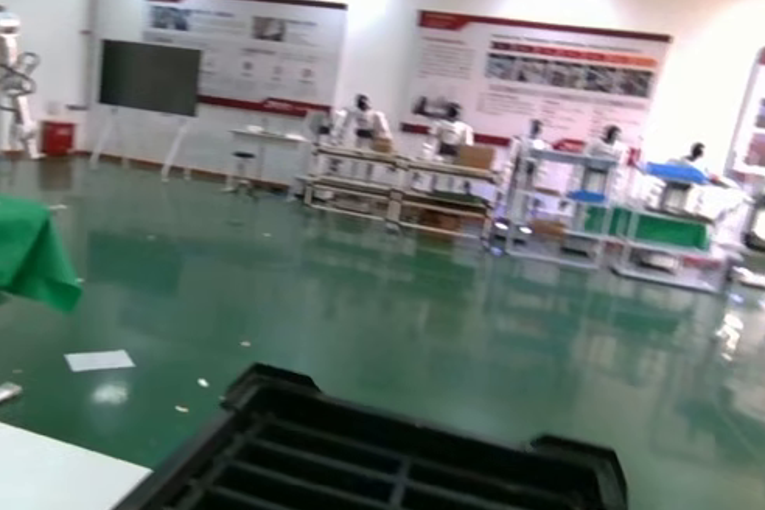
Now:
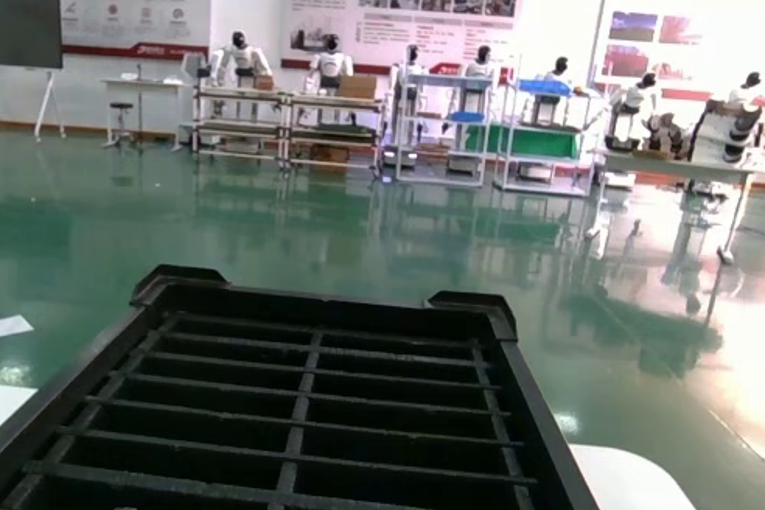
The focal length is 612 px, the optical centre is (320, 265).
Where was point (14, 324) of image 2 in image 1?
[117, 358]
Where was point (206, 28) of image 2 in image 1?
[331, 89]
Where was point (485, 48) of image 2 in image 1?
[613, 128]
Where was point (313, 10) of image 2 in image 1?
[438, 78]
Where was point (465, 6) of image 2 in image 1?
[595, 84]
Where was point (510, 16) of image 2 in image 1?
[644, 96]
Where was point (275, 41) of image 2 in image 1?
[397, 105]
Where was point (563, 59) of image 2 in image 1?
[699, 145]
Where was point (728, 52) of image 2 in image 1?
out of view
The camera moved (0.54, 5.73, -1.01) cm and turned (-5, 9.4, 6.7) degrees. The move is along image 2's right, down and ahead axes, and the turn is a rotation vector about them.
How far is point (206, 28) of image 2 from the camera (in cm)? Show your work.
Same point in image 1: (331, 89)
Lens distortion: small
Corrected for the turn = (331, 89) rotated by (5, -9.4, -6.7) degrees = (204, 33)
Disparity in y = 33 − 28 = 5 px, too small to triangulate
Depth ≈ 635.1 cm
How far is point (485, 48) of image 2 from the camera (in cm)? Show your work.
Same point in image 1: (613, 128)
Lens distortion: small
Corrected for the turn = (613, 128) rotated by (5, -9.4, -6.7) degrees = (483, 54)
Disparity in y = 54 − 48 = 6 px, too small to triangulate
Depth ≈ 590.8 cm
